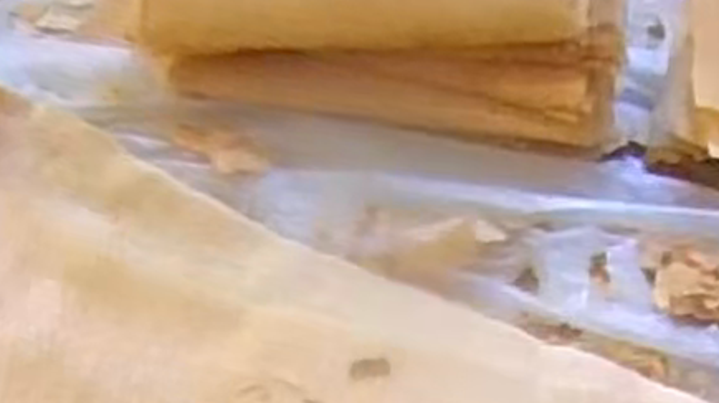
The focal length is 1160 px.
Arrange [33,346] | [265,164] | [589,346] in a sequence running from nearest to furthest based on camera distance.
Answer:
[33,346]
[589,346]
[265,164]

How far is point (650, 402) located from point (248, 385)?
191 mm

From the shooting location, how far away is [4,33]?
740 millimetres

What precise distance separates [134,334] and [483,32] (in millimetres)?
281

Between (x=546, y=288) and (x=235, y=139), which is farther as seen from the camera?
(x=235, y=139)

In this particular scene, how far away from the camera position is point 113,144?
649 millimetres

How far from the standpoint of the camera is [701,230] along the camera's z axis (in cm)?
64.3

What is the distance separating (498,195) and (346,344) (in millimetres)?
140

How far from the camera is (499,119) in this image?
2.277 feet

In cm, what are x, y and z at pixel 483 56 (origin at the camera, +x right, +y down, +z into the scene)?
(7.3, -8.5, 69.4)

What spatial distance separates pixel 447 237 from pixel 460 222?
0.044 feet

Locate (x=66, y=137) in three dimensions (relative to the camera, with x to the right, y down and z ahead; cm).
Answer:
(-16.4, -3.5, 64.2)

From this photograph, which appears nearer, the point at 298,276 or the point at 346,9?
the point at 298,276

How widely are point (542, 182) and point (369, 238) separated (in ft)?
0.365

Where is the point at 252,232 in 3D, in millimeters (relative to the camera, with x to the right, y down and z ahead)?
(-59, 17, 628)

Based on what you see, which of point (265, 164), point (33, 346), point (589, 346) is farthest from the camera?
point (265, 164)

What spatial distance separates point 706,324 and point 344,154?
22.3 centimetres

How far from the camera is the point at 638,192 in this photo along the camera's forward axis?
2.225 feet

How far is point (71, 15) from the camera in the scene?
0.817 m

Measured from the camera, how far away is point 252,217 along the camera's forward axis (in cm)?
63.5

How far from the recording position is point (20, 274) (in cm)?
54.9

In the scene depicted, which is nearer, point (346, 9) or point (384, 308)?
point (384, 308)

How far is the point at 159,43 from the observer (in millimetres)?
699
